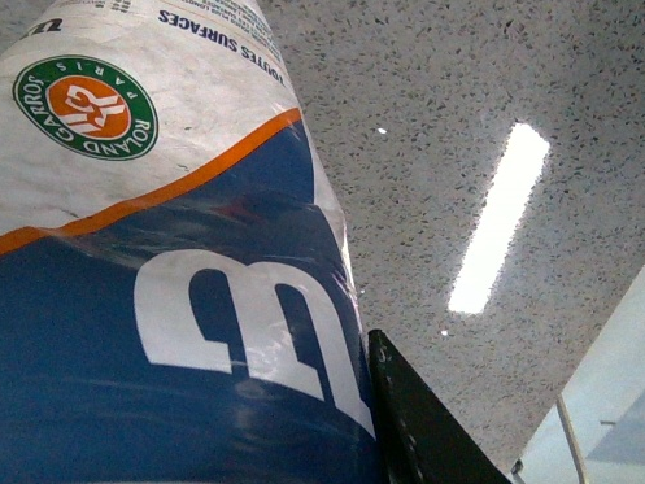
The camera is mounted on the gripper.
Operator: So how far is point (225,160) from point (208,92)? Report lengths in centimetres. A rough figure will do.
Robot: 2 cm.
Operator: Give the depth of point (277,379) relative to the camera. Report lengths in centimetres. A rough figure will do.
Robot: 7 cm.
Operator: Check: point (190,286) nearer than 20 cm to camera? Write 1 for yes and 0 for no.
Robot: 1
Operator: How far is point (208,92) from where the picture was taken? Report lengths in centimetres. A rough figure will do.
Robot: 11 cm.
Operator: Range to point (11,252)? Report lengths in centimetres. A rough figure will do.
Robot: 7 cm.
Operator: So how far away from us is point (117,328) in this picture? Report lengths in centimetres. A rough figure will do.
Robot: 6 cm.
